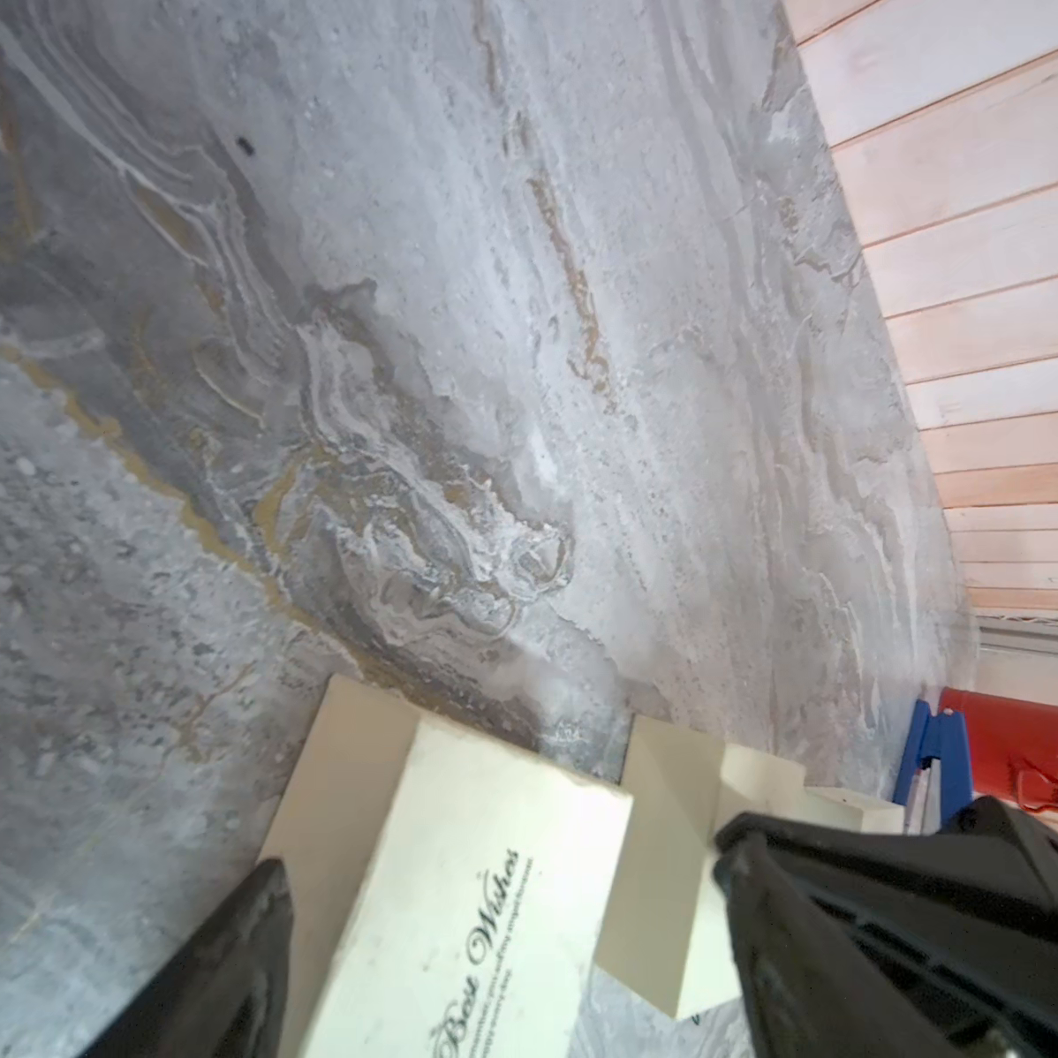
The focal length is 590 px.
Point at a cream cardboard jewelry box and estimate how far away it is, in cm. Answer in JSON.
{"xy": [446, 846], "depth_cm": 10.7}
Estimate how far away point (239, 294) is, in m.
0.12
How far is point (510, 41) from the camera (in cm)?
16.5
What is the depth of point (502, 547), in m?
0.17
